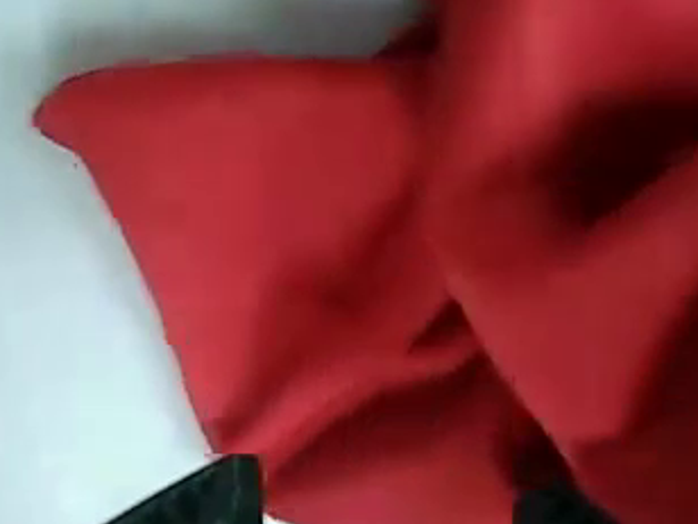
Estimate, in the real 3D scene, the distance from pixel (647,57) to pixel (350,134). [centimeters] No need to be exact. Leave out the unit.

5

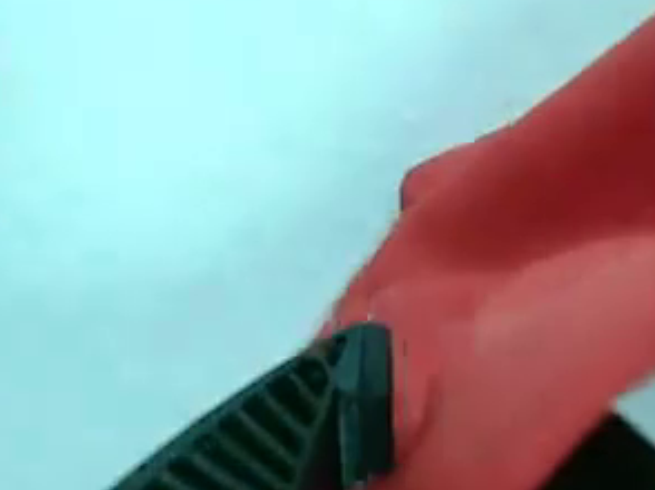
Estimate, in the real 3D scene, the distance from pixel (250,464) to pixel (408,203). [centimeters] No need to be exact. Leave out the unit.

7

